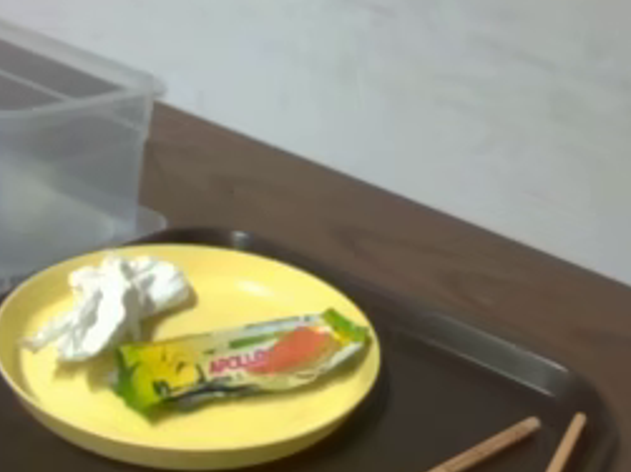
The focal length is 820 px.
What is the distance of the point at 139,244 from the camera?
0.510m

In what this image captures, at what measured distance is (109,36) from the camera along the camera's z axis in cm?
81.5

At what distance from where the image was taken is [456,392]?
428mm

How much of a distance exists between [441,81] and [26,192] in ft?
1.063

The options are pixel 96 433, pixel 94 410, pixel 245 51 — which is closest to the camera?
pixel 96 433

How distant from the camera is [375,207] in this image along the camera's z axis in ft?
2.132

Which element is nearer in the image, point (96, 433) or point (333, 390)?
point (96, 433)

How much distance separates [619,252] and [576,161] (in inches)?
2.94

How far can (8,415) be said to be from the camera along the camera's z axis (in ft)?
1.214

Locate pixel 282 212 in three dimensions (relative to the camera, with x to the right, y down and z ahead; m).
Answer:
(-0.022, -0.016, 0.617)

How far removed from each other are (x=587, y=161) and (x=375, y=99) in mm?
180

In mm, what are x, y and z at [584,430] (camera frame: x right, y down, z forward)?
(141, 102, 405)

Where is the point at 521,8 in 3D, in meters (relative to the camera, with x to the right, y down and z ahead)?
(0.149, -0.162, 0.588)

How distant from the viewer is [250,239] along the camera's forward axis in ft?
1.743

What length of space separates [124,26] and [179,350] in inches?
18.73

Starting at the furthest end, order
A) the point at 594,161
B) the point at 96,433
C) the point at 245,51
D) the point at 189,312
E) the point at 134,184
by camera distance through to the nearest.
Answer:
the point at 245,51
the point at 594,161
the point at 134,184
the point at 189,312
the point at 96,433

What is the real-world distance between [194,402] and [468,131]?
0.340 metres

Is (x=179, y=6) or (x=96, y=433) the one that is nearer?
(x=96, y=433)

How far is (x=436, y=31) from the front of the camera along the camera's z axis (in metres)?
0.630

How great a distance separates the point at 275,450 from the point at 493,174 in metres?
0.351

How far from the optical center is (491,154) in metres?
0.628

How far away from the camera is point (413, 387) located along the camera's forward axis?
428 mm

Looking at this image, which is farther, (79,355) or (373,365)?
(373,365)
